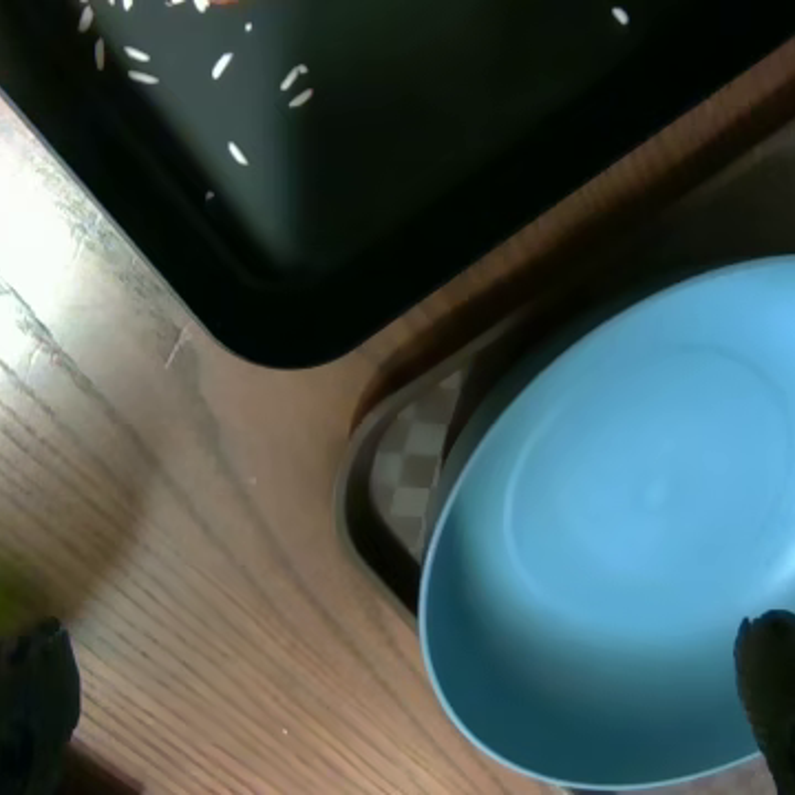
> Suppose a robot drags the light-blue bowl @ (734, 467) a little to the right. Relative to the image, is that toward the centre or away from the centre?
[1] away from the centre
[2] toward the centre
1
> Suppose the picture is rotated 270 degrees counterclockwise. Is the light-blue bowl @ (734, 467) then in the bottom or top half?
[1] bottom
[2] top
1
